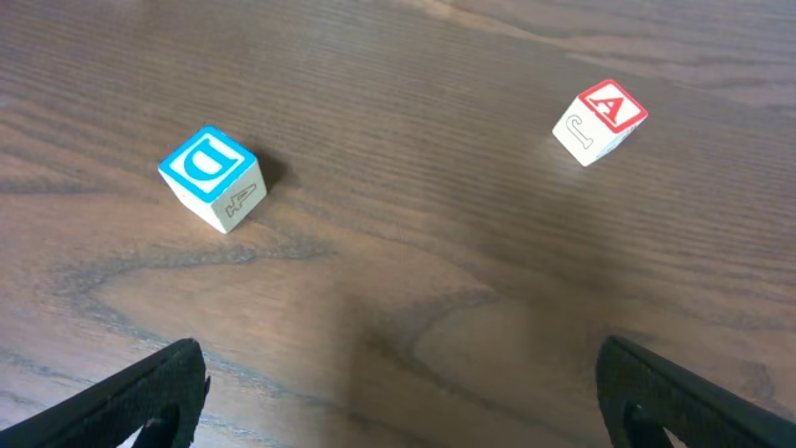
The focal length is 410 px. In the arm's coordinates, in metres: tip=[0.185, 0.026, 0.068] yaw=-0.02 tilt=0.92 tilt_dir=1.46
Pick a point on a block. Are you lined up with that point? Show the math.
Block: at (603, 116)
Spot straight below the gripper: (372, 397)
Offset right in the image: about 0.113 m
Offset up in the image: about 0.132 m
Image right, in the arm's axes = (cos(yaw), sin(yaw)) = (cos(-0.02), sin(-0.02)) = (1.000, -0.020)
Image up, in the arm's axes = (-sin(yaw), cos(yaw)) = (0.020, 1.000)
Move = offset right * image right + offset up * image up = 0.113 * (1.000, -0.020) + 0.132 * (0.020, 1.000) = (0.116, 0.130) m
New position = tip + move = (0.185, 0.026) + (0.116, 0.130) = (0.301, 0.156) m
Length of the move = sqrt(0.116^2 + 0.130^2) = 0.174 m
Lined up (within 0.02 m)? 0.174 >= 0.02, so no
